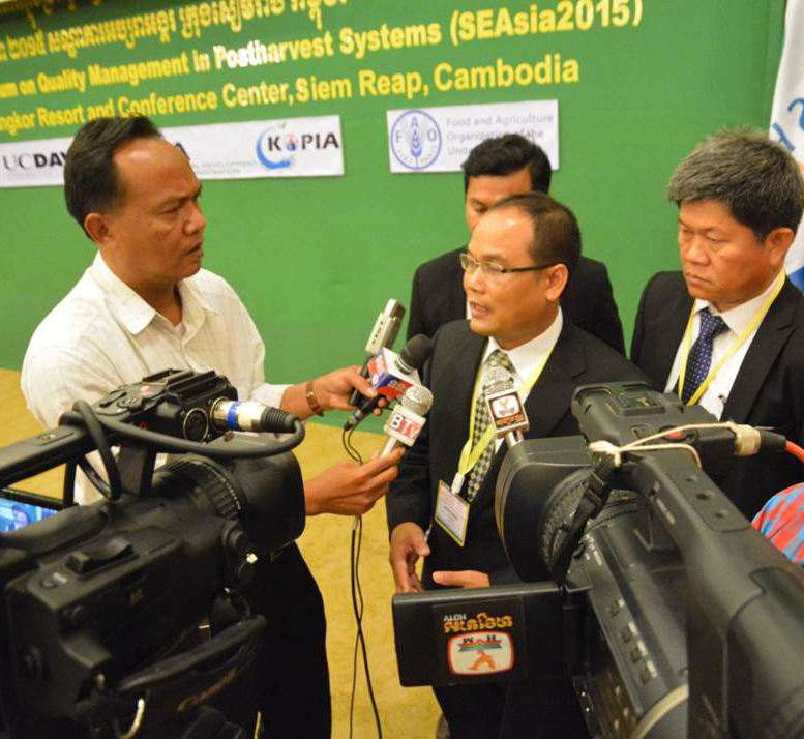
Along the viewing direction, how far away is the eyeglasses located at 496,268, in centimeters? 212.9cm
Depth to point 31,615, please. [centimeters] 128.7cm
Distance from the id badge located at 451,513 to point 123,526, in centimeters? 84.7cm
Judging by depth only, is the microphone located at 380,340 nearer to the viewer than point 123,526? no
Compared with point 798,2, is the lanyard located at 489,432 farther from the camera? no
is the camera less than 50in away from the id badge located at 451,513 no
